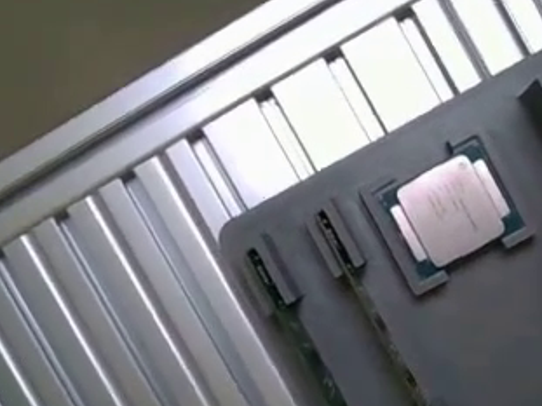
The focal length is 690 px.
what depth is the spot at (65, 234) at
The spot at (65, 234) sits 36.9 centimeters from the camera.
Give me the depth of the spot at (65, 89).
In this image, the depth of the spot at (65, 89) is roughly 131.0 centimeters.
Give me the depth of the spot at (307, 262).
The spot at (307, 262) lies at roughly 33.8 centimeters from the camera.
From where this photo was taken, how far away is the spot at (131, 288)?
Seen from the camera, the spot at (131, 288) lies at a depth of 36.0 centimeters.
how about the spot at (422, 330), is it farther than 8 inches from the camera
Yes
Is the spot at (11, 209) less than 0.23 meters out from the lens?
No
